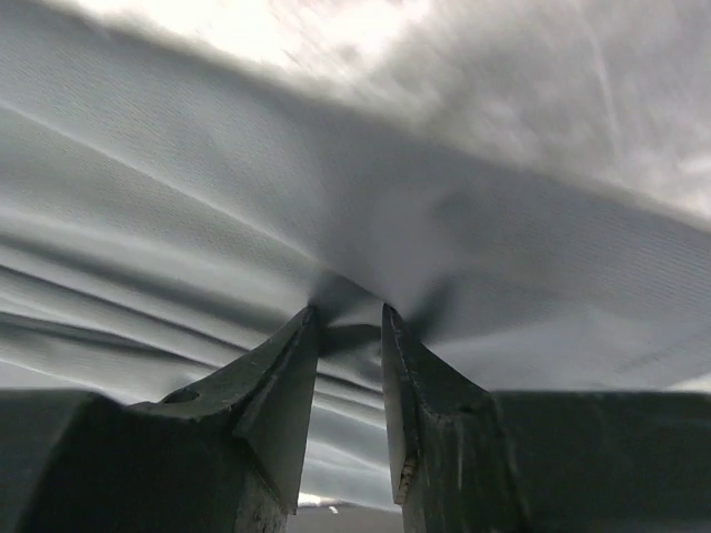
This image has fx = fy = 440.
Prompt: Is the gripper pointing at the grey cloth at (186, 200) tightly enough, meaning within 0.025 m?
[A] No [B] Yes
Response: [A] No

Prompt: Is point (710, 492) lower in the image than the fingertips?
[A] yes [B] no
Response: [A] yes

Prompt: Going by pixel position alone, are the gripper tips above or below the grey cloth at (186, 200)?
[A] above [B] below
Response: [B] below

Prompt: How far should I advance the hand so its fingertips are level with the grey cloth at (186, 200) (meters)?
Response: 0.016 m.

